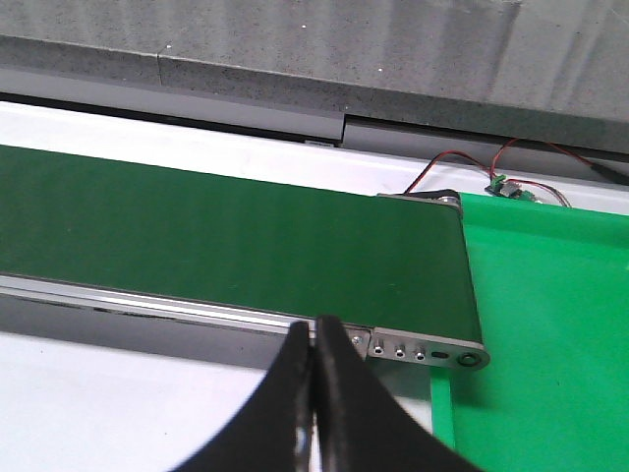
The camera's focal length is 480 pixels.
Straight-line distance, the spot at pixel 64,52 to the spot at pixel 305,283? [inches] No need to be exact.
16 in or so.

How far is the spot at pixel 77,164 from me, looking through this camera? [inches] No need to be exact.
It's 17 in away.

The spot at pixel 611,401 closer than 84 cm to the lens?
yes

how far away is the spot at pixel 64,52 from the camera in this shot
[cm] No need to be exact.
It's about 54 cm away.

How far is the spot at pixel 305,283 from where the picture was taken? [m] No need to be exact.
About 0.36 m from the camera.

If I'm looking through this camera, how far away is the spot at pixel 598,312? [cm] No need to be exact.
43 cm, roughly.

